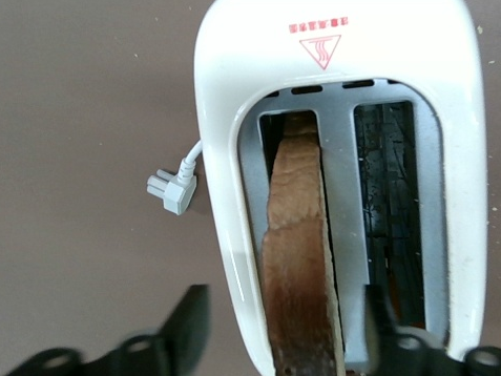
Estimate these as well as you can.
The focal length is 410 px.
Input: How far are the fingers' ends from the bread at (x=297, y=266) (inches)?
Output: 2.1 inches.
